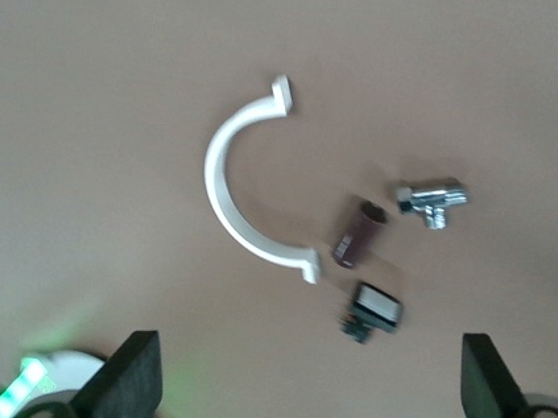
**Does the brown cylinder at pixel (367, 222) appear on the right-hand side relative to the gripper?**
yes

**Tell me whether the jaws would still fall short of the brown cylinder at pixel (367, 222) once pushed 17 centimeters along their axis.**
yes

